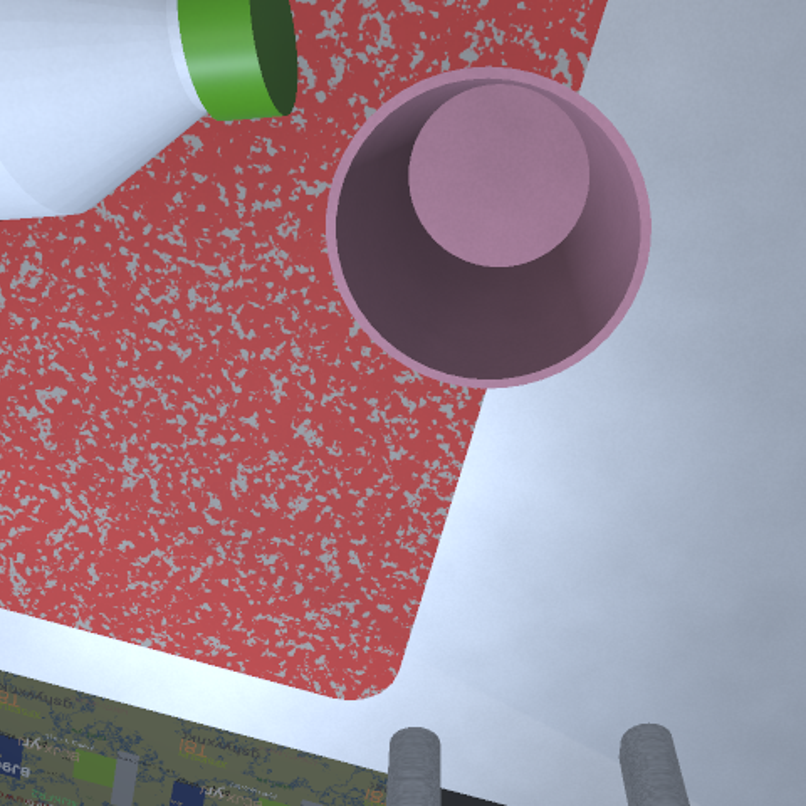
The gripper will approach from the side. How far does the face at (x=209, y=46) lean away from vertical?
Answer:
87 degrees.
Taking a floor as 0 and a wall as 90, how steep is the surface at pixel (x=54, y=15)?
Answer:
35 degrees.
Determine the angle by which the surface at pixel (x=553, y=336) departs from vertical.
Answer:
6 degrees.
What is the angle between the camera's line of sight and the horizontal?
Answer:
65 degrees.
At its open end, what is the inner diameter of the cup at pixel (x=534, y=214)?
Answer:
5 centimeters.
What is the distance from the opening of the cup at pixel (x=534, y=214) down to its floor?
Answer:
6 centimeters.
